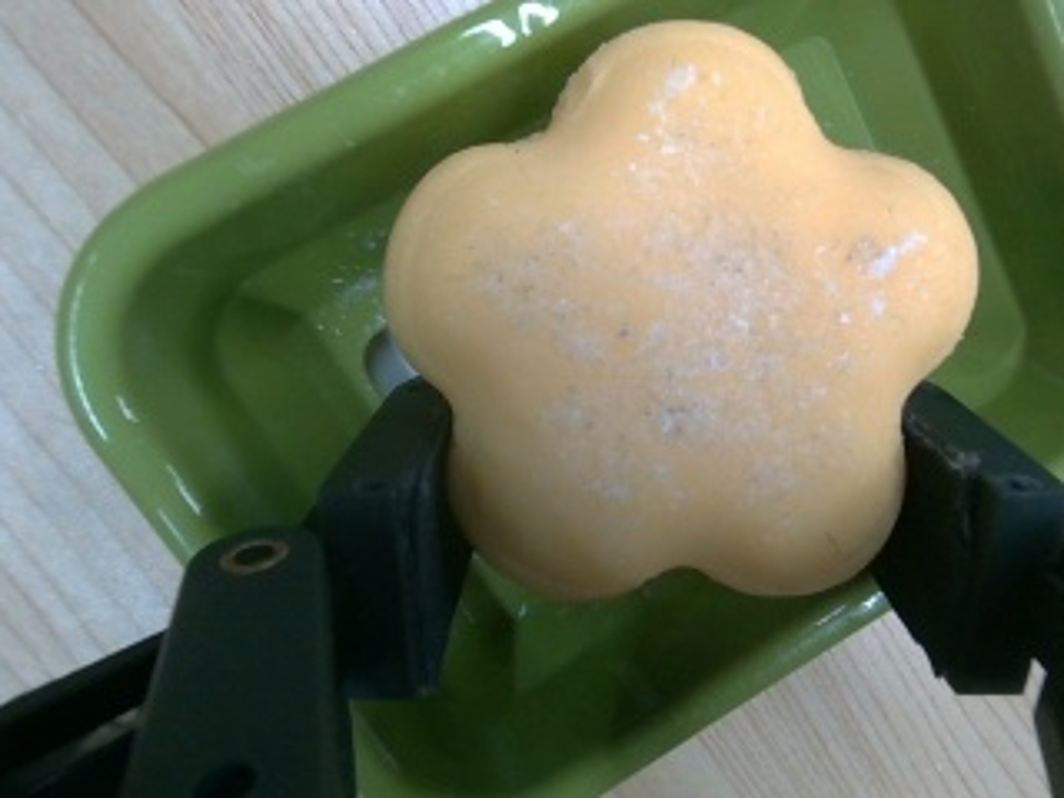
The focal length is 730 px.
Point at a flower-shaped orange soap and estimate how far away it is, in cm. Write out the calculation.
Pixel: (683, 307)
Edge pixels: (387, 309), (972, 309)
Apparent span = 972 - 387 = 585 px
Real span ≈ 5.3 cm
Depth = focal length · real span / apparent span = 730 · 5.3 / 585 = 6.6 cm
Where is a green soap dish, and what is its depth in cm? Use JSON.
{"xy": [181, 314], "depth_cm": 8.4}
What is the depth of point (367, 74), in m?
0.074
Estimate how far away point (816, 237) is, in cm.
6.1
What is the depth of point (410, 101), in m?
0.075
